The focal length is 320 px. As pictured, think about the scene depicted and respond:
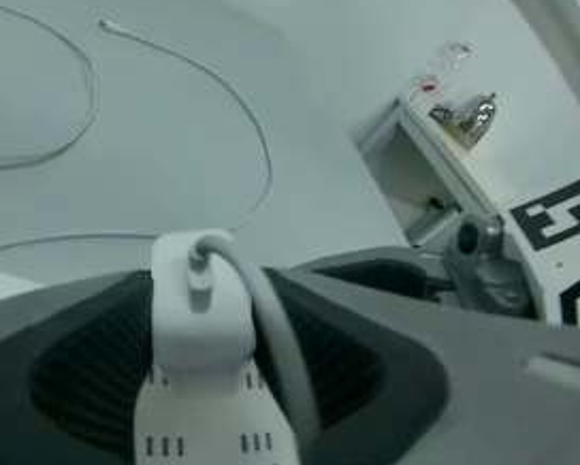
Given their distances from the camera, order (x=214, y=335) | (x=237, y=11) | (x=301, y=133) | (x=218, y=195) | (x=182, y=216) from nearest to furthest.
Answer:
(x=214, y=335) → (x=182, y=216) → (x=218, y=195) → (x=301, y=133) → (x=237, y=11)

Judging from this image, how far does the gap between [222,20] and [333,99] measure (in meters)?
0.62

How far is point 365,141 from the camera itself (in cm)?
134.8

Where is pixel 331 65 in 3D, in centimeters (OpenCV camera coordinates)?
(16.8, -56.4, 103.1)

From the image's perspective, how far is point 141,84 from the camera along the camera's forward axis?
0.961 feet

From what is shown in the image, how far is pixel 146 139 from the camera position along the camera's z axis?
0.837 feet

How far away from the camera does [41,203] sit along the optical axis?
0.16m

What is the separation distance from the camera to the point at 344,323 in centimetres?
7.9

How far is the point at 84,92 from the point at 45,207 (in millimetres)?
136

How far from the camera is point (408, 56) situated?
1075 mm

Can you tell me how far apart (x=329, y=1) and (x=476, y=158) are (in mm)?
928

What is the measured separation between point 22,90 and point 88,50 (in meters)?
0.12

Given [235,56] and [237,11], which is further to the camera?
[237,11]

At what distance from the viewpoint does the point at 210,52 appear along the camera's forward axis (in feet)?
1.46

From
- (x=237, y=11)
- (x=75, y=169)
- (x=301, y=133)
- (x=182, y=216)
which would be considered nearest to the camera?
(x=75, y=169)

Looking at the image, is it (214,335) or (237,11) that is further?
(237,11)

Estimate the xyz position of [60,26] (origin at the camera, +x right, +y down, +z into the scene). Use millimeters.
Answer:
(-259, -224, 251)

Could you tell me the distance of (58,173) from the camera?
0.18 meters

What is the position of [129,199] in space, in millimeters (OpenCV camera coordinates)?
(-114, -19, 213)

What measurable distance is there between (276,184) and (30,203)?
23.6 cm

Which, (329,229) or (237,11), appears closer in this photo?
(329,229)

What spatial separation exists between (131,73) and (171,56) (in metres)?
0.10

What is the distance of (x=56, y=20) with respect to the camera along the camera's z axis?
0.25 metres
